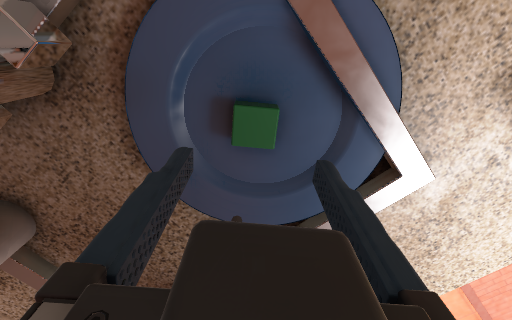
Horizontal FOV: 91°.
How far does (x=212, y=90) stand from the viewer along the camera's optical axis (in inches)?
10.28

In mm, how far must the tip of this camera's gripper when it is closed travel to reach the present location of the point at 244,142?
96

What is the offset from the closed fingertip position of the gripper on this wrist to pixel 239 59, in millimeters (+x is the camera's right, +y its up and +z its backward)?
(-15, 103, -80)

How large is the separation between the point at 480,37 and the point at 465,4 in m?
0.037

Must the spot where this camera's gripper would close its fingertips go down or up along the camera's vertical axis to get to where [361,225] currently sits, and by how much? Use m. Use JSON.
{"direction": "down", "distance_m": 0.024}

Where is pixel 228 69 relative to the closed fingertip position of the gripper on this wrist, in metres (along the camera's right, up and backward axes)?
(-0.027, 0.094, -0.084)

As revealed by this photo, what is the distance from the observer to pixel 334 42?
22.7 cm

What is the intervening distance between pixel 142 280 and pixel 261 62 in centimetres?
35.9

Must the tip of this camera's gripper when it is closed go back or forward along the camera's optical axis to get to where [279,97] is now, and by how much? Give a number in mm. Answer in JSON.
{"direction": "forward", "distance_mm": 96}

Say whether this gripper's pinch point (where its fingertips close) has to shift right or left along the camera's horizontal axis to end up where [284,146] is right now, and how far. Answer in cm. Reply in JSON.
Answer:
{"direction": "right", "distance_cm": 3.4}

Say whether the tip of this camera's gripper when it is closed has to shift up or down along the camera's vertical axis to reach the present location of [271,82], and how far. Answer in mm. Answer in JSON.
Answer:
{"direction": "up", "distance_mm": 83}

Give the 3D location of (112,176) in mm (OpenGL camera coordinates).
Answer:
(-176, -20, -309)

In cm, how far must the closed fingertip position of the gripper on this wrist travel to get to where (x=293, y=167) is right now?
13.8

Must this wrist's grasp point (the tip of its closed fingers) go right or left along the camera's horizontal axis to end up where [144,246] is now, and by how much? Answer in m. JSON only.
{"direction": "left", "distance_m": 0.040}

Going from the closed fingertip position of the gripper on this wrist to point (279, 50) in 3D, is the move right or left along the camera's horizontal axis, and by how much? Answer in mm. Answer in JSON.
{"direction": "right", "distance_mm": 24}

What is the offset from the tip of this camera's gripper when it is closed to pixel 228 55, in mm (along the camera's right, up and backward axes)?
(-26, 106, -79)

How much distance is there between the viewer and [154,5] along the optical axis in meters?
0.218

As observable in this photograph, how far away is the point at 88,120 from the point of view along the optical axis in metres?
0.279

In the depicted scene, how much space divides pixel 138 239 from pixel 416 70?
293mm

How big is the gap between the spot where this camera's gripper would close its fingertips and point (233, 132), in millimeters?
97
